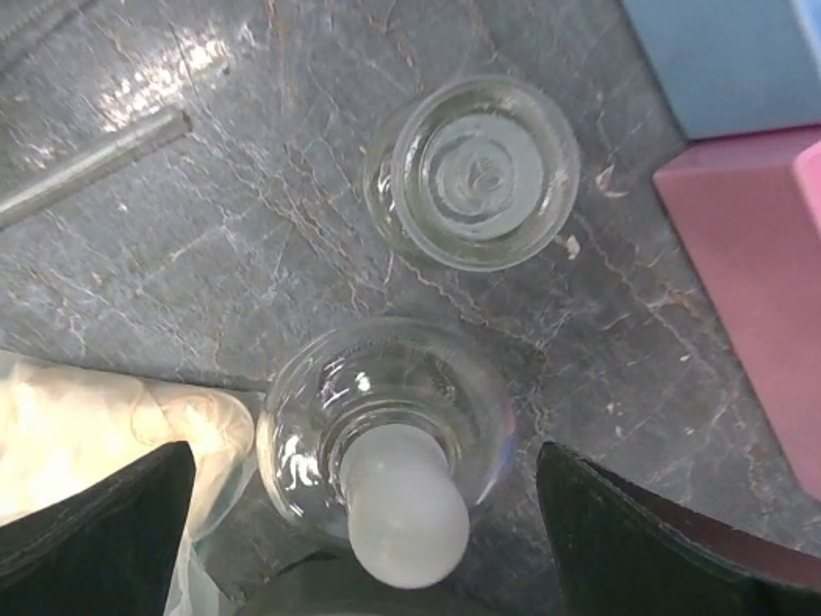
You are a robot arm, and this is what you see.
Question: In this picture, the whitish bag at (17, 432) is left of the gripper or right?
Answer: Left.

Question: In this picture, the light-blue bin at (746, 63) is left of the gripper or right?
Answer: Right.

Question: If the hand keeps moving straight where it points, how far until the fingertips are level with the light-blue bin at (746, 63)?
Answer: 85 mm.

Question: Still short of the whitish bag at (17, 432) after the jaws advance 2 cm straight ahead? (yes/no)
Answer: Yes.

